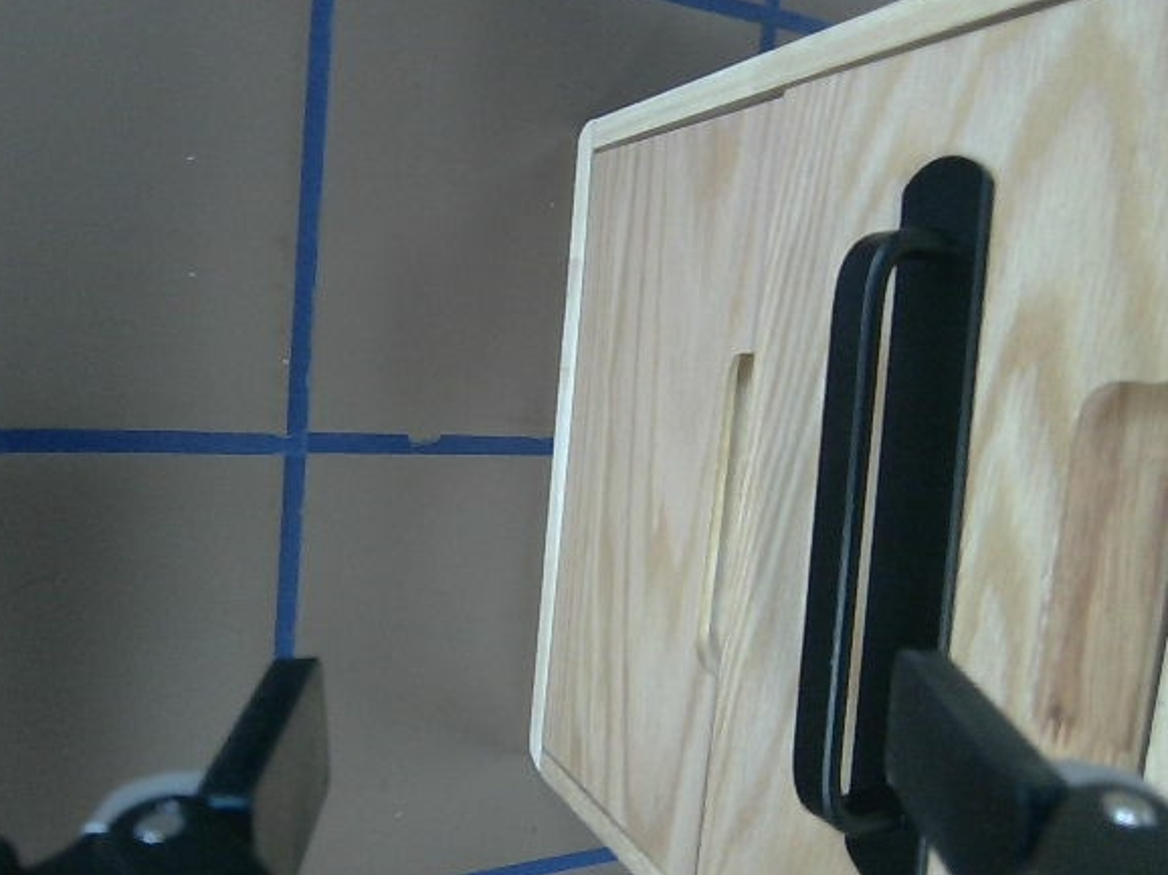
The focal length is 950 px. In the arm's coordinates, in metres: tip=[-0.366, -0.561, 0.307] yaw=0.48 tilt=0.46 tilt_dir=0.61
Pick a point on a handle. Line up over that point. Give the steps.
Handle: pixel (936, 251)
Spot straight below the gripper: (284, 454)
Error right in the image ≈ 0.136 m
Error up in the image ≈ 0.078 m
Image right, in the arm's axes = (cos(yaw), sin(yaw)) = (cos(0.48), sin(0.48)) = (0.887, 0.462)
Image up, in the arm's axes = (-sin(yaw), cos(yaw)) = (-0.462, 0.887)
Move = error right * image right + error up * image up = 0.136 * (0.887, 0.462) + 0.078 * (-0.462, 0.887) = (0.085, 0.132) m
Target = tip + move = (-0.366, -0.561) + (0.085, 0.132) = (-0.281, -0.429) m
Length of the move = sqrt(0.085^2 + 0.132^2) = 0.157 m
Lined up before the move (within 0.02 m)? 0.157 >= 0.02, so no
